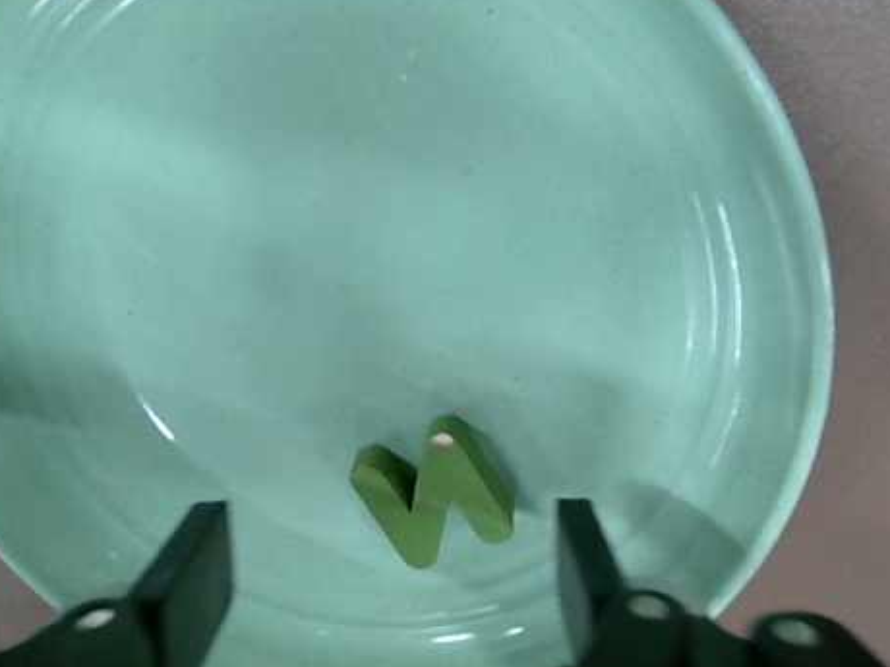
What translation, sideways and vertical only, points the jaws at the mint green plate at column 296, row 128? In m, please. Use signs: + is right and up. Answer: [-0.020, +0.087]
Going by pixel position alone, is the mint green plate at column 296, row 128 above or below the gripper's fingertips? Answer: above
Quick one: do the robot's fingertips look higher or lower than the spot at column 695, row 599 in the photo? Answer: higher
